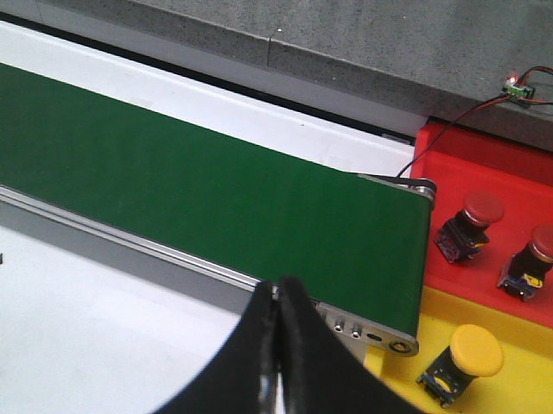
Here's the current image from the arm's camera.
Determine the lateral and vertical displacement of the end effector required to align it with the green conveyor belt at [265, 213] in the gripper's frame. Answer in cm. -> 1.2 cm left / 7.7 cm down
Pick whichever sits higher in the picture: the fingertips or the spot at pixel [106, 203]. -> the spot at pixel [106, 203]
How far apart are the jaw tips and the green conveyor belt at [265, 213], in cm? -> 26.6 cm
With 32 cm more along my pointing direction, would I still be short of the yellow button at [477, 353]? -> no
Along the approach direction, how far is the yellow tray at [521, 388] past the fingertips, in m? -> 0.193 m
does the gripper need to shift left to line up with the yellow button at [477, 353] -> no
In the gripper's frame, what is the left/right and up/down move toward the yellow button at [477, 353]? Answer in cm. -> 14.2 cm right / 14.2 cm down
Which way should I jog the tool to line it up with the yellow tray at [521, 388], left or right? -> right
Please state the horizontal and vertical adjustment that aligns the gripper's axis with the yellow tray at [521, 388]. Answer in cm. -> 21.0 cm right / 21.4 cm down
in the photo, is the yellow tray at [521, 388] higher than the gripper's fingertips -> no
